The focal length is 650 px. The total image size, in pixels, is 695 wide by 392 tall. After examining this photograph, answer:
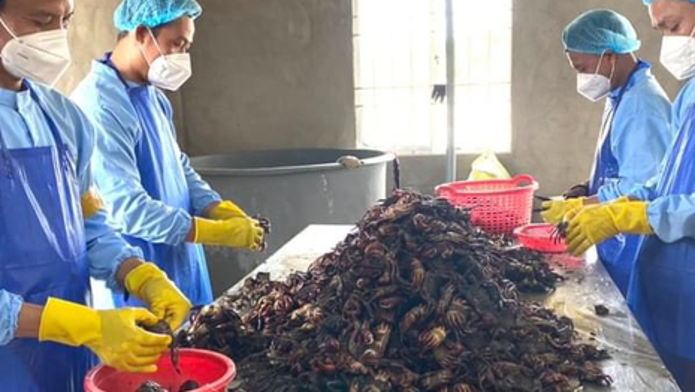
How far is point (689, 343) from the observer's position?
265cm

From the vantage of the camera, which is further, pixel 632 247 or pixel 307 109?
pixel 307 109

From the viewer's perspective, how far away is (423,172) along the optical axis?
787 cm

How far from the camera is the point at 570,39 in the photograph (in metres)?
3.63

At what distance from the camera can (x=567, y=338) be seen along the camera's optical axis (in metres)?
2.15

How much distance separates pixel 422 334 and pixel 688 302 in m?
1.30

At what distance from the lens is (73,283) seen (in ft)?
6.68

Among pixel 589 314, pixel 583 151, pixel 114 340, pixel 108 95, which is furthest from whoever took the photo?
pixel 583 151

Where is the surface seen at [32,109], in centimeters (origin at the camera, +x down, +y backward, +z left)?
(-27, -198, 98)

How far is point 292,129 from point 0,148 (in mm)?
6021

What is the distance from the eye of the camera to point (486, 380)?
5.98 feet

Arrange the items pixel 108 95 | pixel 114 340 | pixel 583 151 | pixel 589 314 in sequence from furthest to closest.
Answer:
pixel 583 151
pixel 108 95
pixel 589 314
pixel 114 340

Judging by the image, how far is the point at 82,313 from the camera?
5.69 ft

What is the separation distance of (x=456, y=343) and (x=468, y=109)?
6250 mm

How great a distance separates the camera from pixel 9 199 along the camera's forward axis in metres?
1.82

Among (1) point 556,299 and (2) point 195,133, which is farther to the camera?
(2) point 195,133

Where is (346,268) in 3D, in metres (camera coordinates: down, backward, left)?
(0.24, -2.20, 0.01)

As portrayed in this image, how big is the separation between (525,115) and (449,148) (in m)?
3.27

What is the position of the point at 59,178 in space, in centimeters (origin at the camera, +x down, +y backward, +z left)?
(-5, -197, 89)

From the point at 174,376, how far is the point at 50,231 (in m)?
0.57

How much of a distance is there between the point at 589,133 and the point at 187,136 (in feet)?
15.7

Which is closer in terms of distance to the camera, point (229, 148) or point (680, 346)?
point (680, 346)

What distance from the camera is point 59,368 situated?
6.54 feet
